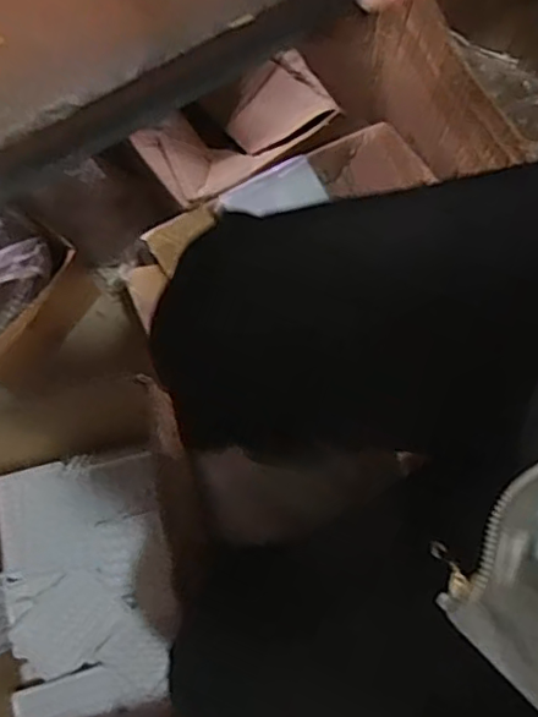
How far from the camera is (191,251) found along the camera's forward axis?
45.4 cm

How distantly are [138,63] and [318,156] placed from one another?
25.43 inches

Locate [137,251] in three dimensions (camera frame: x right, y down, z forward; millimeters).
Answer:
(-210, -174, 1126)

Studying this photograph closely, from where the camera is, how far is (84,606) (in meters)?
0.923

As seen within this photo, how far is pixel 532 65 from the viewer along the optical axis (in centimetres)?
101.0

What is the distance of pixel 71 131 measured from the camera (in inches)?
14.62

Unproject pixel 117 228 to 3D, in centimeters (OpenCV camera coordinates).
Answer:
(-23.8, -20.8, 110.8)

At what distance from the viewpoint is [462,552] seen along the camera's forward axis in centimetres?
44.0

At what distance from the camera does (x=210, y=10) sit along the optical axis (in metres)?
0.375

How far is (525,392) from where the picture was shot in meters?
0.433

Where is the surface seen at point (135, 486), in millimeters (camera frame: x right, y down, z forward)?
(-178, 168, 943)

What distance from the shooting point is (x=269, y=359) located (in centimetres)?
46.3

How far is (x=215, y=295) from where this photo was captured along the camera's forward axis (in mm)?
458
